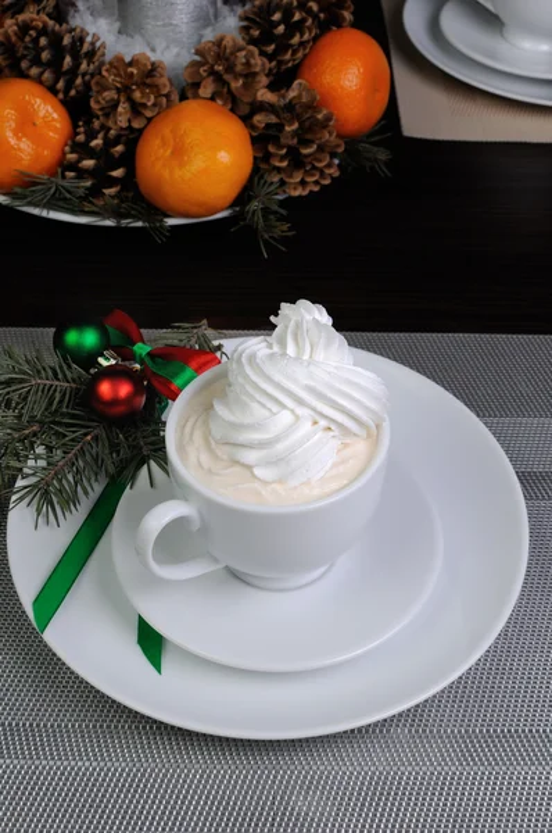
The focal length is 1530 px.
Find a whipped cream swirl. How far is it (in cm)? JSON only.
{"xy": [296, 399], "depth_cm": 67.0}
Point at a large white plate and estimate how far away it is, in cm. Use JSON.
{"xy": [341, 687], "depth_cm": 65.9}
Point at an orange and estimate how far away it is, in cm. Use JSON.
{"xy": [193, 158], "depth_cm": 96.3}
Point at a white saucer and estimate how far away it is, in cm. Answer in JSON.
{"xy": [294, 612], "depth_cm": 68.6}
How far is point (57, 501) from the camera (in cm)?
73.1
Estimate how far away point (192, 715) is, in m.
0.65
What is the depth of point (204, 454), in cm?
67.7
